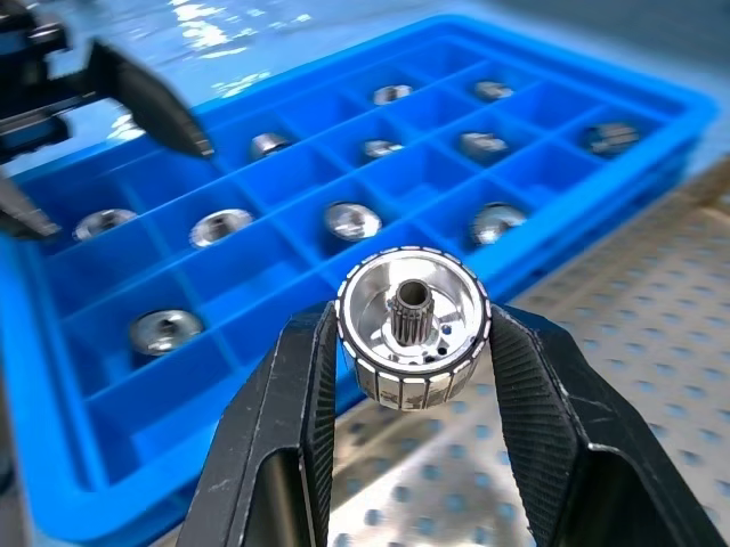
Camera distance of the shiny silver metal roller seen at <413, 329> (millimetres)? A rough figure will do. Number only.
97

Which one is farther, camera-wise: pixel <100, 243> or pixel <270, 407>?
pixel <100, 243>

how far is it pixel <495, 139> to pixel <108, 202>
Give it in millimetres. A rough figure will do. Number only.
237

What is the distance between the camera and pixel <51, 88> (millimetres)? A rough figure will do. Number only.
193

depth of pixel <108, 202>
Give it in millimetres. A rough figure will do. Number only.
263

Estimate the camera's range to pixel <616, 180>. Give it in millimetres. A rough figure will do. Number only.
217

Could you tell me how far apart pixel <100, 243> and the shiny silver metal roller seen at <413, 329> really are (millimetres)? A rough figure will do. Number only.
207

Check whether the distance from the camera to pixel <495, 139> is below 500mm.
Yes.

